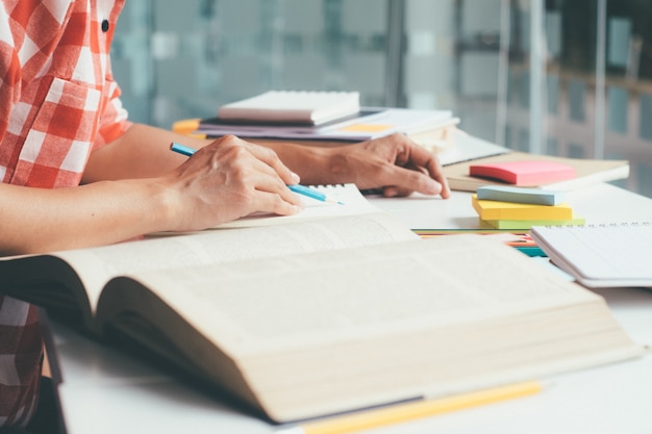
Question: Please tell me how long the stack of books seen at (x=323, y=120) is.
Answer: My estimate is 30cm.

Question: Which is further off, the stack of books seen at (x=323, y=120) or the pen seen at (x=293, y=187)?
Answer: The stack of books is more distant.

